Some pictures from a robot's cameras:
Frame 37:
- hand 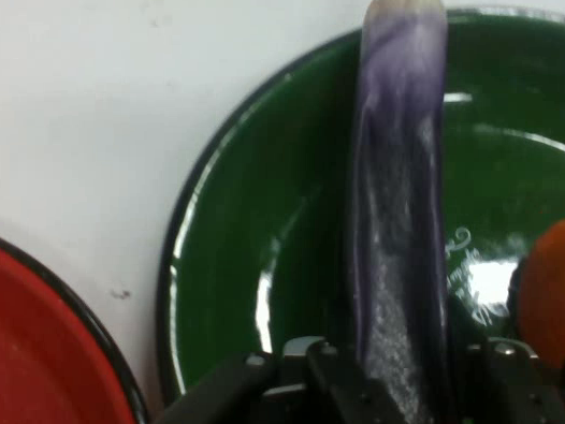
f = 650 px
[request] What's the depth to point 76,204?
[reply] Approx. 25.6 cm.
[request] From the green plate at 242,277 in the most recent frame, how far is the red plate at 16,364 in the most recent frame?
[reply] Approx. 8.4 cm.
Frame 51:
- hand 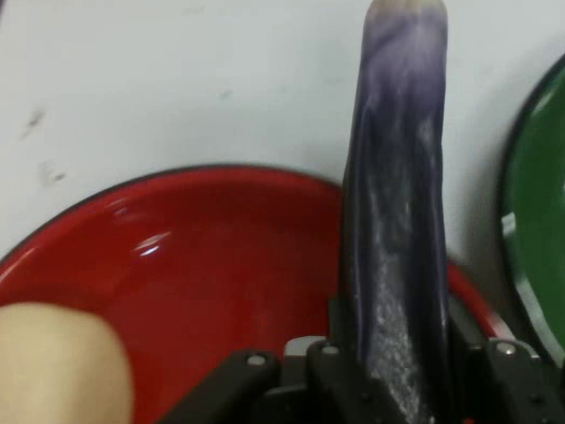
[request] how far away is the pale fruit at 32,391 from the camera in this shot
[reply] Approx. 21.3 cm.
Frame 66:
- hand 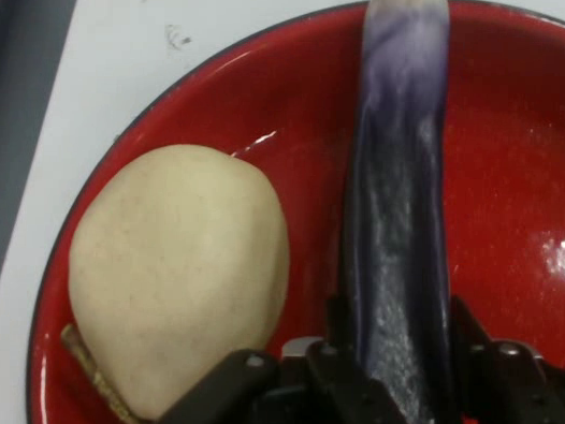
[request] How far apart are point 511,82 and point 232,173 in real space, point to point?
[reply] Approx. 11.0 cm.
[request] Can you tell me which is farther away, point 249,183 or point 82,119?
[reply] Point 82,119.
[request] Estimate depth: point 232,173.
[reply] Approx. 20.0 cm.
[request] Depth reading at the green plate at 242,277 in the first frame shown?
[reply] Approx. 23.6 cm.
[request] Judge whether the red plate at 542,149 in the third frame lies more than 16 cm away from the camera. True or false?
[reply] True.
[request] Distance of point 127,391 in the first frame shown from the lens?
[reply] Approx. 21.1 cm.
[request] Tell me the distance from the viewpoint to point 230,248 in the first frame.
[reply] Approx. 23.3 cm.
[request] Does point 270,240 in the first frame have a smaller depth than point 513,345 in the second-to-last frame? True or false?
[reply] False.
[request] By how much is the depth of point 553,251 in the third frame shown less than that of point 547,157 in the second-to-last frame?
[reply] 4.1 cm.
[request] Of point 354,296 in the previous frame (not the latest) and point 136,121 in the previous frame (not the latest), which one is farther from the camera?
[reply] Point 136,121 in the previous frame (not the latest).
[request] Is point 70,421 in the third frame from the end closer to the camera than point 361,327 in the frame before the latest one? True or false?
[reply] False.
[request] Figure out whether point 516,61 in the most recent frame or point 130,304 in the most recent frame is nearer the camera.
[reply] Point 130,304 in the most recent frame.
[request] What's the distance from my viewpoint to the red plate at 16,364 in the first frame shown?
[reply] Approx. 23.1 cm.
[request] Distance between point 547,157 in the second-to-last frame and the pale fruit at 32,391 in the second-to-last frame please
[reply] Approx. 21.3 cm.
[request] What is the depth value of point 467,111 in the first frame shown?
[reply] Approx. 26.0 cm.
